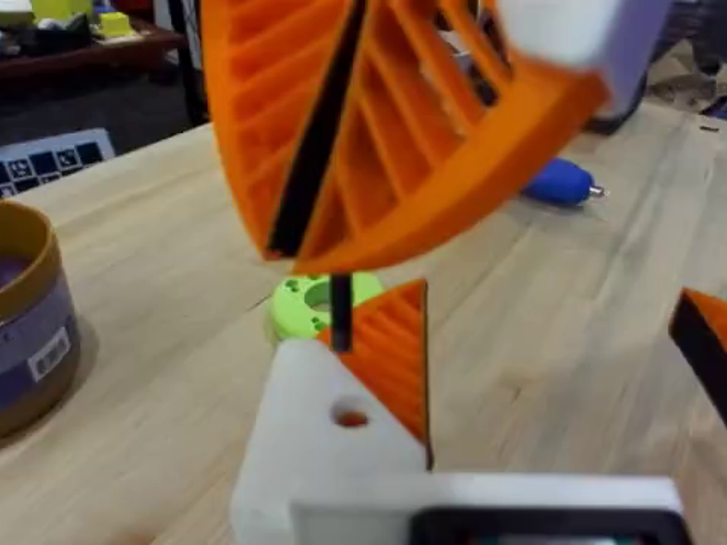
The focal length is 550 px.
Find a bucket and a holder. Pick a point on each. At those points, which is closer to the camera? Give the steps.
Bucket: at (3, 364), depth ~ 29.8 cm
Holder: at (293, 312), depth ~ 40.5 cm
Comparison: 29.8 < 40.5
Answer: bucket
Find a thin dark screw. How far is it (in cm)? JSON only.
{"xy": [338, 309], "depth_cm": 12.1}
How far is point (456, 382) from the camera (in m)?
0.386
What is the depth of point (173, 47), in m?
1.472
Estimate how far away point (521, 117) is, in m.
0.093
